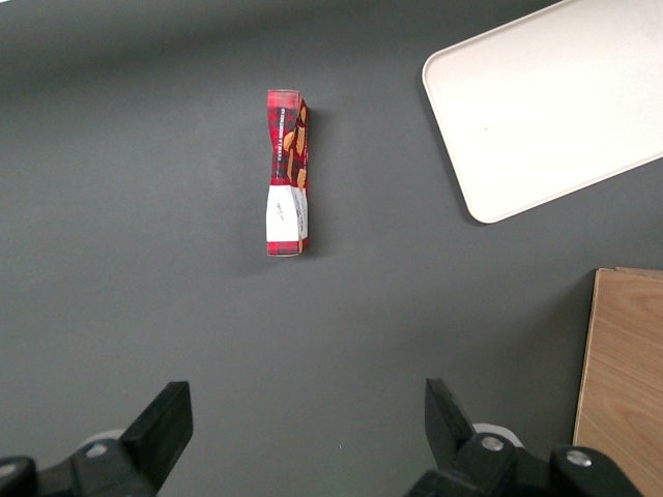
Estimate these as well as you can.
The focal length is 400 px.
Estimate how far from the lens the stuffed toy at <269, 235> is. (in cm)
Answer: Not in frame.
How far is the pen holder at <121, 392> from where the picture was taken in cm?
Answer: Not in view.
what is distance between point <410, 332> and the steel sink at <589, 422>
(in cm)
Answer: No steel sink in this image.
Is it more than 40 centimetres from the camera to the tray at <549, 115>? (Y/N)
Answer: Y.
